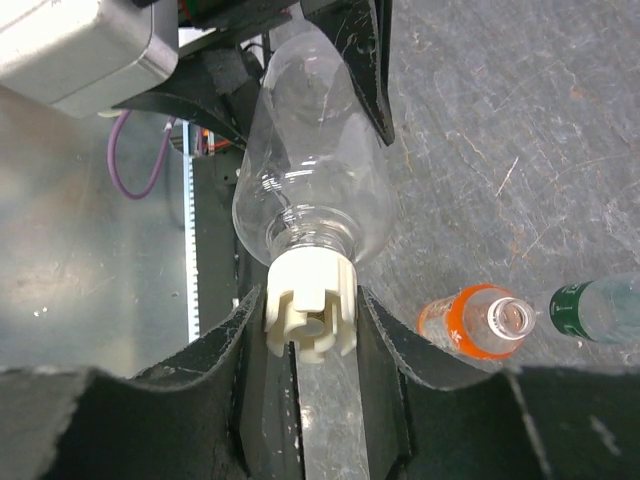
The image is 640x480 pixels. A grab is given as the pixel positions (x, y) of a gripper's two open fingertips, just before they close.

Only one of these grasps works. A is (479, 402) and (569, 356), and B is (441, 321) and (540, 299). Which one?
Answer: B

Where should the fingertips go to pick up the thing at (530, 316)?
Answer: [[446, 340], [543, 309]]

